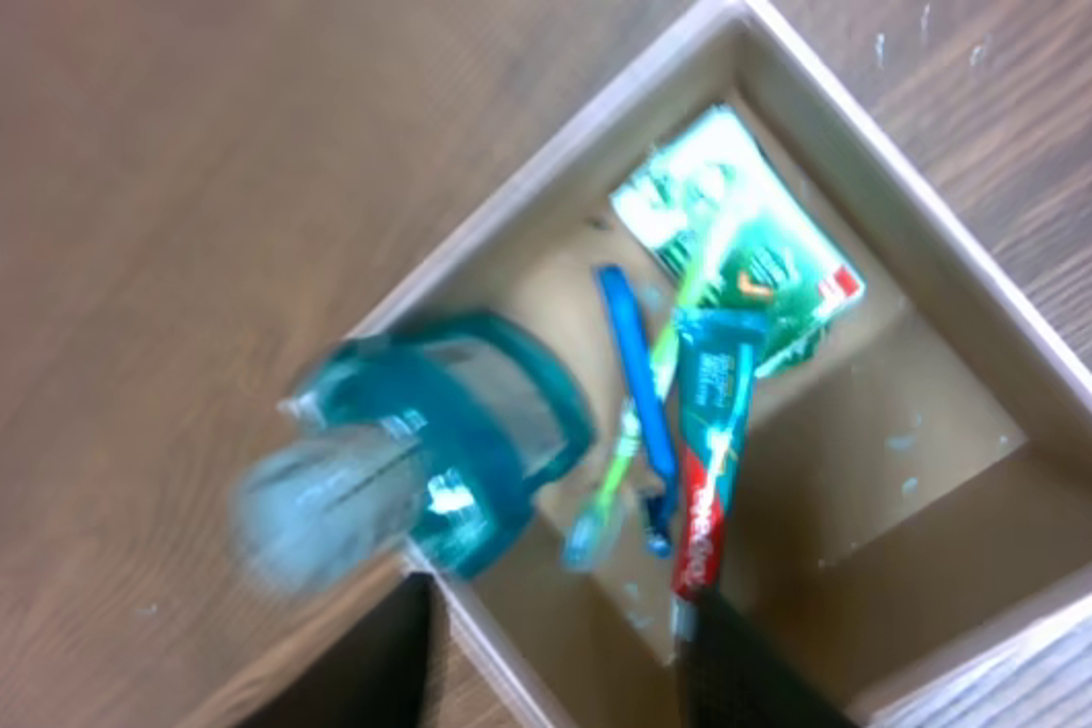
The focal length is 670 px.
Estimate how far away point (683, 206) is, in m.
0.25
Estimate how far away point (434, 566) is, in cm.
18.0
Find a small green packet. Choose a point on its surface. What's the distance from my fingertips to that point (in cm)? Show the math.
Where the fingertips would meet: at (551, 608), depth ≈ 9.5 cm
Small green packet: at (708, 208), depth ≈ 24.5 cm
Forward = object depth - fingertip depth = 24.5 - 9.5 = 15.0 cm
Right of the fingertips ≈ 5.6 cm
Down from the fingertips ≈ -9.4 cm
Distance = √(forward² + right² + down²) = √(15.0² + 5.6² + (-9.4)²) = 18.6 cm
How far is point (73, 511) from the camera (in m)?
0.39
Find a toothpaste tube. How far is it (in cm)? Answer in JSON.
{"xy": [722, 336], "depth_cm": 24.9}
